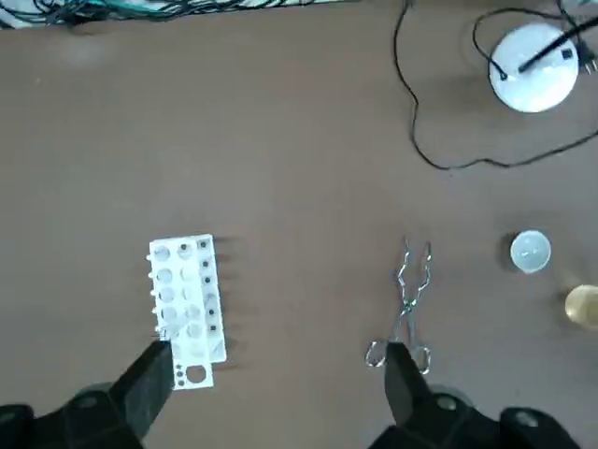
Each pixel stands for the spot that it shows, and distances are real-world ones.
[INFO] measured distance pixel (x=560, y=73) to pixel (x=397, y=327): 19.2 inches
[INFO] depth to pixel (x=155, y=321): 24.7 inches
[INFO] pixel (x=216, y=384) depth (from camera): 24.9 inches
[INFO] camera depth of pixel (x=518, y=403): 24.7 inches
